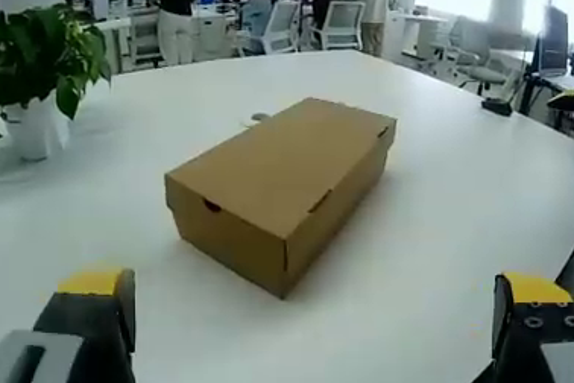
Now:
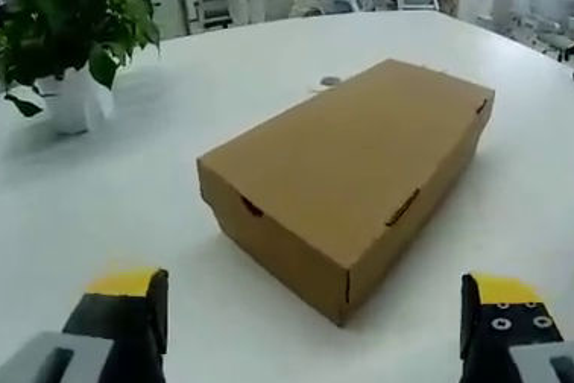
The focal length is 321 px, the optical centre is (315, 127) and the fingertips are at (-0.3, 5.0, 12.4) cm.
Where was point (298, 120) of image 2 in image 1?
[239, 146]
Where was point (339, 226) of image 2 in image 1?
[276, 213]
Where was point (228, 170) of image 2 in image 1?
[191, 181]
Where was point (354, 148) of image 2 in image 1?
[283, 164]
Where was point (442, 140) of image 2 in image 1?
[350, 157]
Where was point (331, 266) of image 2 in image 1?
[271, 239]
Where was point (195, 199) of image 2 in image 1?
[157, 212]
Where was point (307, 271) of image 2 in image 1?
[254, 251]
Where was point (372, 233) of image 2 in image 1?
[300, 216]
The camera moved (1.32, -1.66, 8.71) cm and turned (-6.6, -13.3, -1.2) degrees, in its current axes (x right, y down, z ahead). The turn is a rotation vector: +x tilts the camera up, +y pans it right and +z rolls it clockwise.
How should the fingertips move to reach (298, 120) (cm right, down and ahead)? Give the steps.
Same point in image 1: (239, 146)
Lens distortion: too large to triangulate
Estimated depth ≈ 29.4 cm
Right of the camera = (x − centre x) × depth ÷ focal length = (298 − 315) × 29.4 ÷ 321 = -1.6 cm
Down from the camera = (y − centre y) × depth ÷ focal length = (120 − 127) × 29.4 ÷ 321 = -0.6 cm
From the fingertips = (right, down, depth) − fingertips = (-1.6, -0.6, 29.4) − (-0.3, 5.0, 12.4) = (-1.3, -5.6, 17.0) cm
Between the fingers? no
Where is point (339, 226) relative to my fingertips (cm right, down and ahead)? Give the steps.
Same point in image 1: (276, 213)
Lens distortion: small
With the camera's turn undone = (276, 213) rotated by (6.6, 13.3, 1.2) degrees = (350, 174)
Shift in y = 174 − 226 = -52 px
Pixels from centre = 174 − 127 = 47 px
Depth = (focal length × move down − pixels from centre × move ahead) ÷ shift = (321 × (-1.66) − 47 × 8.71) ÷ (-52) = (-532.86 − 409.37) ÷ (-52) = -942.23 ÷ (-52) = 18.1 cm
Right of the camera ≈ 1.4 cm
Down from the camera ≈ 5.8 cm
From the fingertips = (right, down, depth) − fingertips = (1.4, 5.8, 18.1) − (-0.3, 5.0, 12.4) = (1.7, 0.8, 5.7) cm
Between the fingers? no
